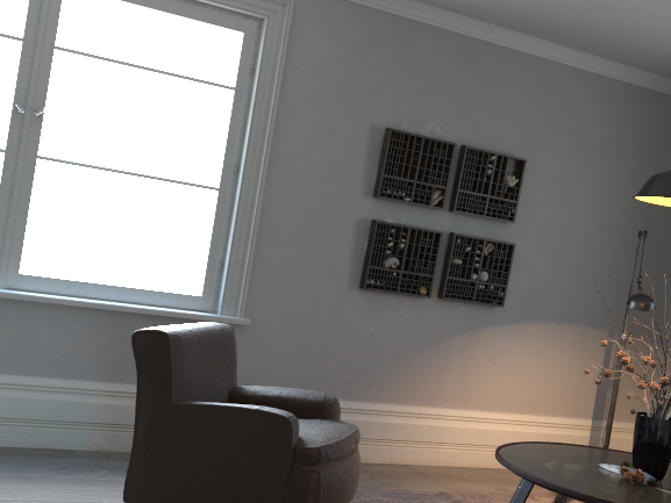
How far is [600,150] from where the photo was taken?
6.81m

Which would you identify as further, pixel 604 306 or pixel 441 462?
pixel 604 306

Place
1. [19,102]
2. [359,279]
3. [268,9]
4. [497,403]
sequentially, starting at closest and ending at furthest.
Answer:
[19,102] → [268,9] → [359,279] → [497,403]

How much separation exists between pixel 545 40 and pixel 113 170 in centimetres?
282

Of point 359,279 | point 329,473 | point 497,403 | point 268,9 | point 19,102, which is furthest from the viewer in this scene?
point 497,403

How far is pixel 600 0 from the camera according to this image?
5.33 meters

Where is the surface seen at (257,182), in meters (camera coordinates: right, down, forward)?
(-0.43, -0.38, 5.73)

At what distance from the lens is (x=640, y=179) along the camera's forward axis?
698 cm

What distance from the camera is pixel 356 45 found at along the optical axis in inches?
234

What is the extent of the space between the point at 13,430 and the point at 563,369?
3506 millimetres

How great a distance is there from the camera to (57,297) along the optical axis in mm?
5262

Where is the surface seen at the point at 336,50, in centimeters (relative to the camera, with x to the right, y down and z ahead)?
(1, -115, 591)

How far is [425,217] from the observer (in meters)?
6.25

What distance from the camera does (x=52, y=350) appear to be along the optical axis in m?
5.34

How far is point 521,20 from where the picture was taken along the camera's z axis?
6033 millimetres

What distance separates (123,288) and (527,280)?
261 cm

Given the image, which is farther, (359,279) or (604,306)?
(604,306)

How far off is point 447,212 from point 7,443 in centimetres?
283

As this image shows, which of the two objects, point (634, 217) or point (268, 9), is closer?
point (268, 9)

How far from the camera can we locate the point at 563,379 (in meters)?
6.82

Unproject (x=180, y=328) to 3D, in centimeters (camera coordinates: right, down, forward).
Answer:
(-67, 33, 452)

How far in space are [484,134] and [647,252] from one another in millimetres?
1586

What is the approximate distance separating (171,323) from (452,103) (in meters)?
2.16
